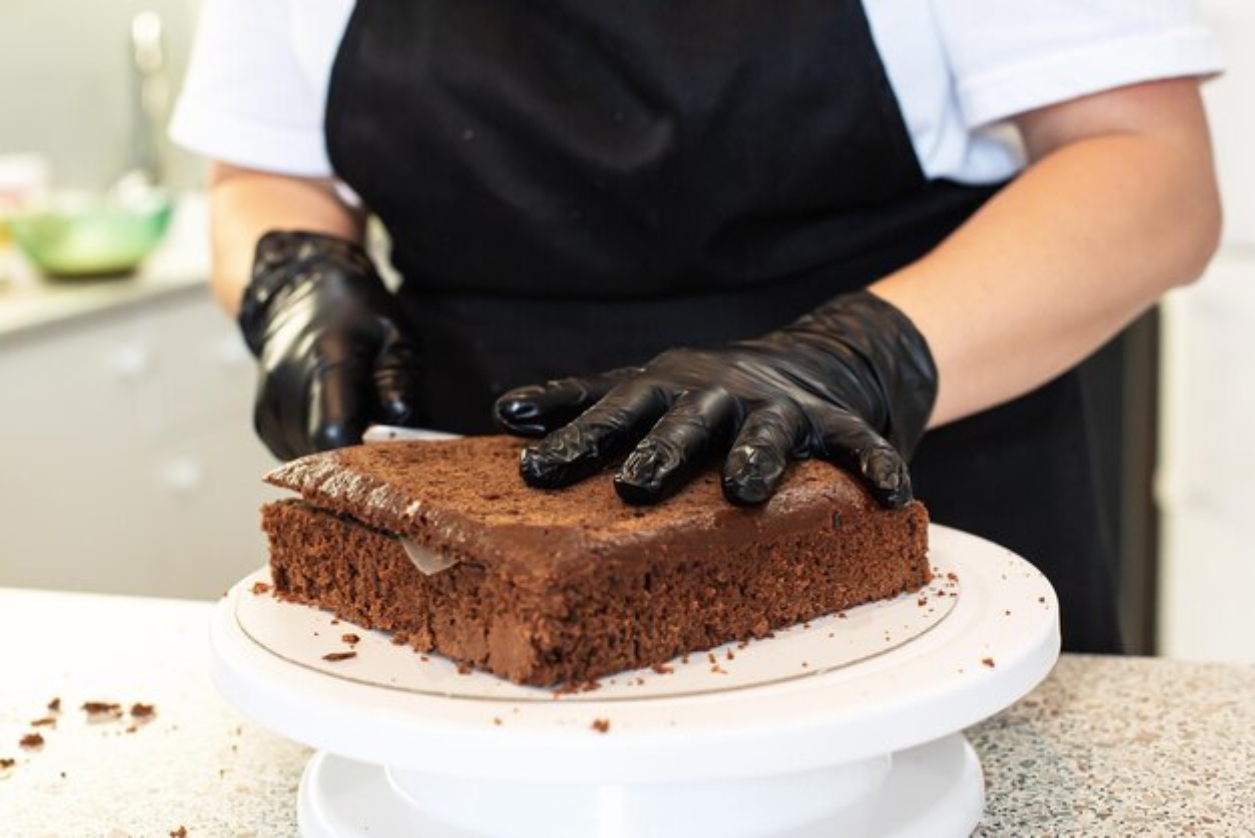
Q1. What distance separates the chocolate cake at (576, 558) from the camera, in feet?
A1. ~2.9 feet

Q2. More than 1.4 feet between the camera and the black latex glove at (744, 409)? Return a boolean.
A2. True

Q3. Is point (53, 660) less than 2 feet from the camera? Return a boolean.
A3. False

Q4. Determine whether point (488, 333) is located at a distance greater than 6 feet from the camera. Return a boolean.
A4. False

Q5. distance camera point (859, 257)
Report lengths in feet.
A5. ~4.2 feet

Q6. does the camera sit more than 9 feet from point (341, 17)
Return a boolean.
A6. False

